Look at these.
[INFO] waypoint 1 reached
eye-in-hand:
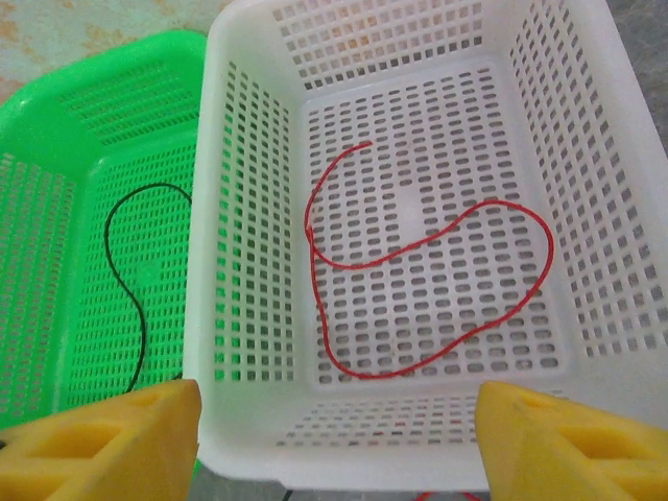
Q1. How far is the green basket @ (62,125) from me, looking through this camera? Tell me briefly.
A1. Maybe 421 mm.

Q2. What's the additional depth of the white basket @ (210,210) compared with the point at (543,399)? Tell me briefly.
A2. It's 193 mm deeper.

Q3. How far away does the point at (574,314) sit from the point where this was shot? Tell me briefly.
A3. I'd say 264 mm.

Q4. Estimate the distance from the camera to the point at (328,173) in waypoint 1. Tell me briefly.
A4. Its depth is about 362 mm.

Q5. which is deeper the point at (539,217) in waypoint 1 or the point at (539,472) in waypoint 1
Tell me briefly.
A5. The point at (539,217) in waypoint 1 is further.

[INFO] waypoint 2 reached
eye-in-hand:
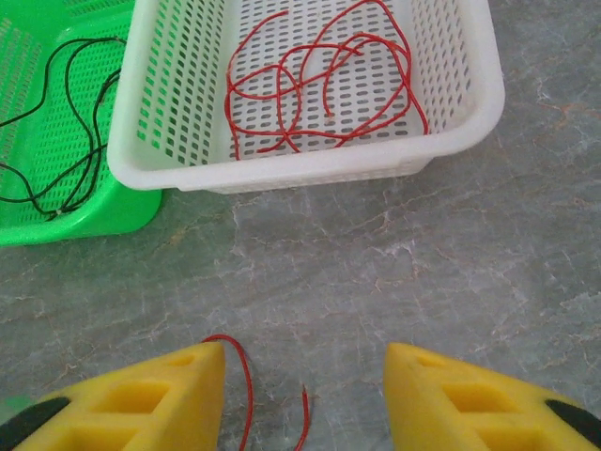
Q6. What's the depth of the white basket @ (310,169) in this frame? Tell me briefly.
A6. Roughly 218 mm from the viewpoint.

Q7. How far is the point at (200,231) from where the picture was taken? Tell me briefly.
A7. Maybe 346 mm.

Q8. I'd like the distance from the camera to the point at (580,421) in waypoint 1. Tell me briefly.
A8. Its depth is about 71 mm.

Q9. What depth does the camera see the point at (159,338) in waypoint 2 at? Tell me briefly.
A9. Approximately 320 mm.

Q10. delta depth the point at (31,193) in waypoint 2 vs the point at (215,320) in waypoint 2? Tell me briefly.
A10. That's about 89 mm.

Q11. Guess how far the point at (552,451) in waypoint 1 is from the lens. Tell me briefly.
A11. That's 63 mm.

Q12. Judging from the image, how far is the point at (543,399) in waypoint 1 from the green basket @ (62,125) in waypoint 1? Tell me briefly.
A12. It comes to 498 mm.

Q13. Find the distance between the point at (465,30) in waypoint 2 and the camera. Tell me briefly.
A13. Looks like 234 mm.

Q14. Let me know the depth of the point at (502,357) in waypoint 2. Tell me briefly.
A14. Estimated at 254 mm.

